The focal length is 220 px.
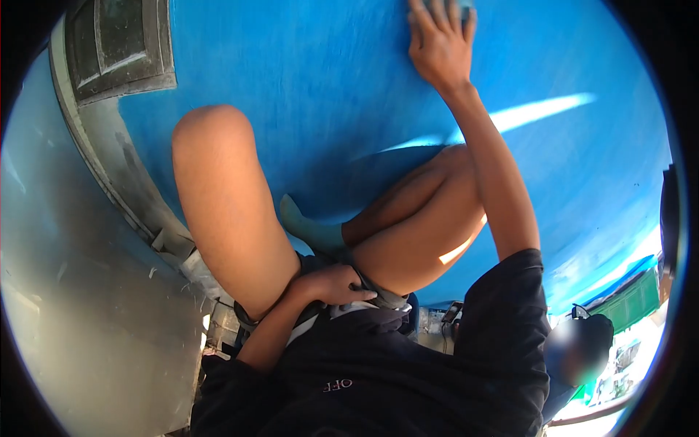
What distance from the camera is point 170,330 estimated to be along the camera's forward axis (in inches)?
23.05

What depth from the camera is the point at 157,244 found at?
95.1 cm

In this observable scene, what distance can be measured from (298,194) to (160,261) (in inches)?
19.54

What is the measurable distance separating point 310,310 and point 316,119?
35.1 centimetres

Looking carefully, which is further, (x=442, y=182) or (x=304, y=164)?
(x=304, y=164)

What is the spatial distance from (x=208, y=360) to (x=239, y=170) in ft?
1.218

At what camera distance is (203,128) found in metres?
0.169

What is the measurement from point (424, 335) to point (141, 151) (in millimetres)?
1453

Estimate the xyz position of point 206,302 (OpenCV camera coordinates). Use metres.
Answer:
(-0.581, 0.363, 0.827)

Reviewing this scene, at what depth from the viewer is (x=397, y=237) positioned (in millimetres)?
391

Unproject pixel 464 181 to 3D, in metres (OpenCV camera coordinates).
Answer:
(0.199, -0.062, 0.306)

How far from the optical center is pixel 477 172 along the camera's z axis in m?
0.258

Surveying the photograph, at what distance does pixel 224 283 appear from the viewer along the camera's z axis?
0.268 meters

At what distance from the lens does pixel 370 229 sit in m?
0.450

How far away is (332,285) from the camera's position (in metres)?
0.355

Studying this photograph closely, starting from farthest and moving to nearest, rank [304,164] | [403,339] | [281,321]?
[304,164], [403,339], [281,321]

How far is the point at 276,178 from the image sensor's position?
20.64 inches

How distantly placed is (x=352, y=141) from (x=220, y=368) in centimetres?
48.9

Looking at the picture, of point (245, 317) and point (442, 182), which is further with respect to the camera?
point (245, 317)

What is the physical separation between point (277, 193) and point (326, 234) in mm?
166

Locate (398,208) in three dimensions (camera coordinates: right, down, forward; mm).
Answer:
(113, -23, 399)

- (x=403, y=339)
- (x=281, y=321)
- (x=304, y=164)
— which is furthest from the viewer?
(x=304, y=164)
